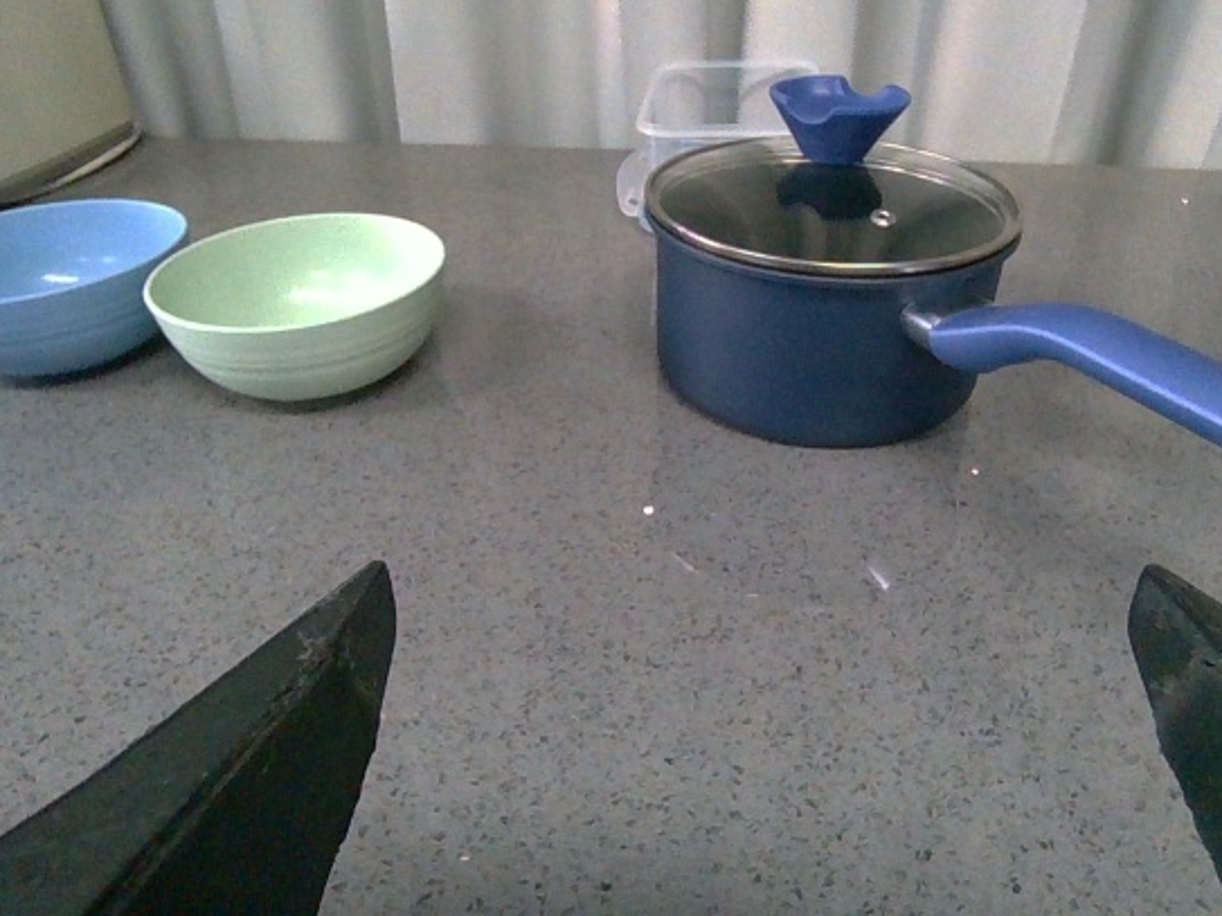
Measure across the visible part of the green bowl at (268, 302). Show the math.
Real span: about 12.6 cm
Opposite edges: (149, 307), (439, 307)
Span in pixels = 439 - 149 = 290 px
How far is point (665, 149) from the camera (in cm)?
57.6
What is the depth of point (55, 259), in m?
0.49
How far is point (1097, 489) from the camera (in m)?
0.37
